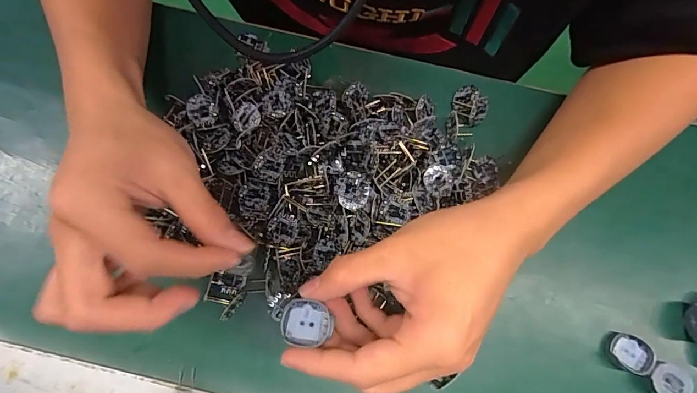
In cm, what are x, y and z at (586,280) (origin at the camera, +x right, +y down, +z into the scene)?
(18.8, 6.6, 31.0)

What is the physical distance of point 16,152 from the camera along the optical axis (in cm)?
31.5

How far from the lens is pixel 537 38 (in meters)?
0.305

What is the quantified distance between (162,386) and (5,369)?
0.115 m

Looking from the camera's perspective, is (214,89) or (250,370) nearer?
(250,370)

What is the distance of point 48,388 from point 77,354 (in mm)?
29

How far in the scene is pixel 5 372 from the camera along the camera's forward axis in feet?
0.929

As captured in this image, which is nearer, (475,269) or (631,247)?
(475,269)

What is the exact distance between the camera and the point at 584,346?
30.1 cm

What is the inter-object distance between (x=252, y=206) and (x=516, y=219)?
6.88 inches

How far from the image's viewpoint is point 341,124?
1.025 feet

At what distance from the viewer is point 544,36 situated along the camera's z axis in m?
0.301

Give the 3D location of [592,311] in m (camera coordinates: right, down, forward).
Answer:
(0.191, 0.090, 0.307)

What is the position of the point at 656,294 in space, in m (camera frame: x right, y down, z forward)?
(0.243, 0.077, 0.310)

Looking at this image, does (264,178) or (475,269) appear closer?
(475,269)

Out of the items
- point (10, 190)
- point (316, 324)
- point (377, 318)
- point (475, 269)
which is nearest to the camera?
point (475, 269)

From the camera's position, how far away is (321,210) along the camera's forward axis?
0.290 meters

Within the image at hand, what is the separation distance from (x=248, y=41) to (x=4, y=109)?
0.211 meters

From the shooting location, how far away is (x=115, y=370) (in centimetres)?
28.4

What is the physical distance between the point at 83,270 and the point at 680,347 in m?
0.408

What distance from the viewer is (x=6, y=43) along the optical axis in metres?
0.375

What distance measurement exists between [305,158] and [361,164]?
0.044 metres

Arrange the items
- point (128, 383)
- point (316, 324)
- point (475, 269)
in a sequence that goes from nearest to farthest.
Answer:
point (475, 269) < point (316, 324) < point (128, 383)
